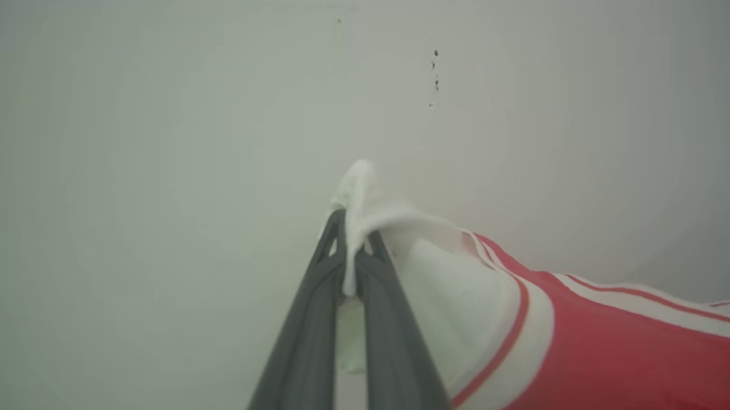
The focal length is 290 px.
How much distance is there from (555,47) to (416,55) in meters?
0.188

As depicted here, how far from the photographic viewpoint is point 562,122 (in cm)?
39.7

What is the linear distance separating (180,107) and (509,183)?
455 mm

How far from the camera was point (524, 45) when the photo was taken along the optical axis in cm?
36.6

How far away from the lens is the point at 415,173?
41.4cm

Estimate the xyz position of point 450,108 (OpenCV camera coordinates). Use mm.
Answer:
(116, -133, 387)

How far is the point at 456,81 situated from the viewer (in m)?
0.377

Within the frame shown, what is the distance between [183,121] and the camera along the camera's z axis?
13.22 inches

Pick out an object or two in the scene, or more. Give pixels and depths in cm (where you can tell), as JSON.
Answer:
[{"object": "pale wall", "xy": [165, 114], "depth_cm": 33.0}, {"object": "shirt", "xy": [603, 357]}]

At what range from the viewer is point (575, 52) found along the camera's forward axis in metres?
0.367

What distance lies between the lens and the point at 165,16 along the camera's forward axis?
12.17 inches

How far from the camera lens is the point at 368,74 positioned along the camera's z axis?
362 millimetres

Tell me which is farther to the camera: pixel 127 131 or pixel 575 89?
pixel 575 89

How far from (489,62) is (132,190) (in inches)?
19.30

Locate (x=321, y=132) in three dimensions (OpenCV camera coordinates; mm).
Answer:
(-57, -95, 369)

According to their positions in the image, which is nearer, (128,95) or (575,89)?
(128,95)

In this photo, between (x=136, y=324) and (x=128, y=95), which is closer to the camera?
(x=128, y=95)

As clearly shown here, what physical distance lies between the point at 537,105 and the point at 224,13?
420 mm
